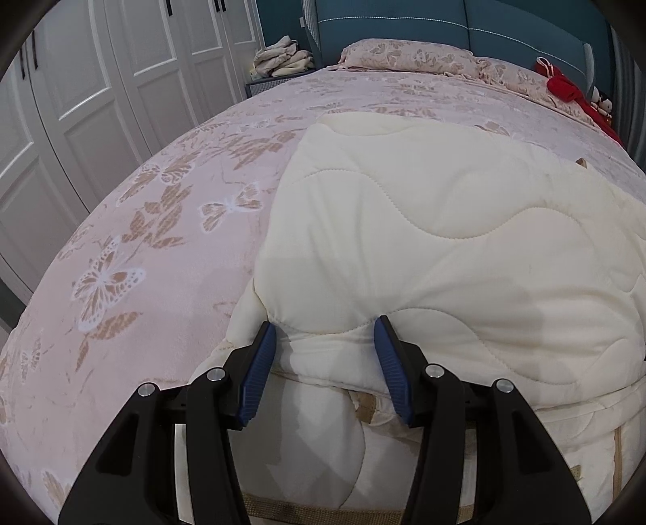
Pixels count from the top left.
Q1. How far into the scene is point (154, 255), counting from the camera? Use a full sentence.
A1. From where the picture was taken, point (154, 255) is about 18.0 cm away.

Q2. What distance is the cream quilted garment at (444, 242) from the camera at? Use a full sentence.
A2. The cream quilted garment at (444, 242) lies at roughly 10.9 cm from the camera.

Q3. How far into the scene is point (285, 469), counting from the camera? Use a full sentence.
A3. From where the picture was taken, point (285, 469) is about 8.0 cm away.

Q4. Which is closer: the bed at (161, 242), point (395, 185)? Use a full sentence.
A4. The nearer to the camera, of the bed at (161, 242) and point (395, 185), is point (395, 185).

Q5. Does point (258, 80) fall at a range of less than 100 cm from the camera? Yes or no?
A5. no

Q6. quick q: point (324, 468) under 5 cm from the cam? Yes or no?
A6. no

